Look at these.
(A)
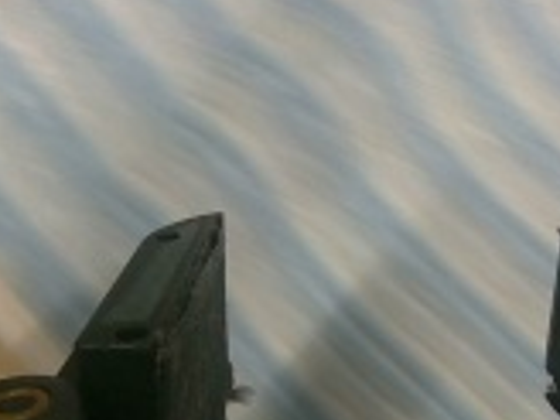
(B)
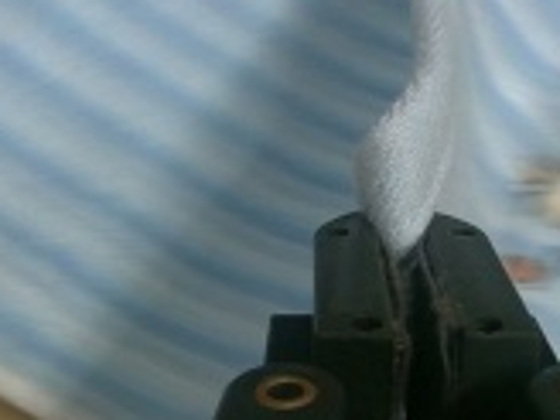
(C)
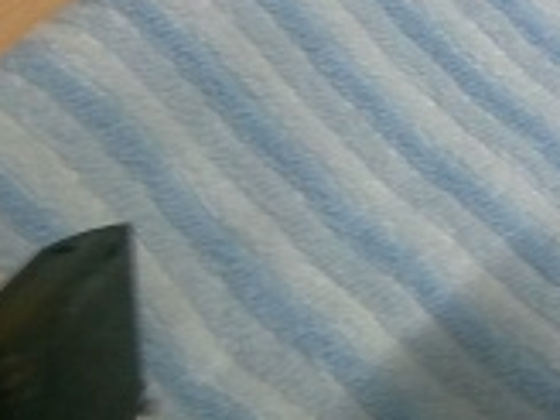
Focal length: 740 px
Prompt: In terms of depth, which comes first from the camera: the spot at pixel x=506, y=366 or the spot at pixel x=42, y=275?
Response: Of the spot at pixel x=42, y=275 and the spot at pixel x=506, y=366, the one nearer the lens is the spot at pixel x=42, y=275.

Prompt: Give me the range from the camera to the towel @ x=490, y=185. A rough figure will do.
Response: The range from the camera to the towel @ x=490, y=185 is 149 mm.

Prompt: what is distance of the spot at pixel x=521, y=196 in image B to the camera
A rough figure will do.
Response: In camera coordinates, the spot at pixel x=521, y=196 in image B has a depth of 223 mm.

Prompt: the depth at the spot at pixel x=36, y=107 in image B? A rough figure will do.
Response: The picture puts the spot at pixel x=36, y=107 in image B at a depth of 206 mm.

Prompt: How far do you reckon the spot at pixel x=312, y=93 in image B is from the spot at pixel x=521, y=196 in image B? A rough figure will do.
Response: The distance separating the spot at pixel x=312, y=93 in image B and the spot at pixel x=521, y=196 in image B is roughly 71 mm.

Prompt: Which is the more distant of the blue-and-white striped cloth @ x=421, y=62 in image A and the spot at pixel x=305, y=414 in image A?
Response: Checking the blue-and-white striped cloth @ x=421, y=62 in image A against the spot at pixel x=305, y=414 in image A, the farther from the camera turns out to be the blue-and-white striped cloth @ x=421, y=62 in image A.

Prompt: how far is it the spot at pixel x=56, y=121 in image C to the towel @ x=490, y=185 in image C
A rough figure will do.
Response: The spot at pixel x=56, y=121 in image C and the towel @ x=490, y=185 in image C are 85 mm apart.

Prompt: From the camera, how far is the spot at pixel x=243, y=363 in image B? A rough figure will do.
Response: The spot at pixel x=243, y=363 in image B is at a depth of 183 mm.

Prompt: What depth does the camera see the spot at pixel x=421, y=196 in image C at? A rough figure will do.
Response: The distance between the lens and the spot at pixel x=421, y=196 in image C is 146 mm.

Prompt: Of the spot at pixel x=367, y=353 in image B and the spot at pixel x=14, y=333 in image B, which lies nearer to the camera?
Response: Between the spot at pixel x=367, y=353 in image B and the spot at pixel x=14, y=333 in image B, the lens is nearest to the spot at pixel x=367, y=353 in image B.

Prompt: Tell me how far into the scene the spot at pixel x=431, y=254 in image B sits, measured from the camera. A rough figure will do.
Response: From where the picture was taken, the spot at pixel x=431, y=254 in image B is about 103 mm away.

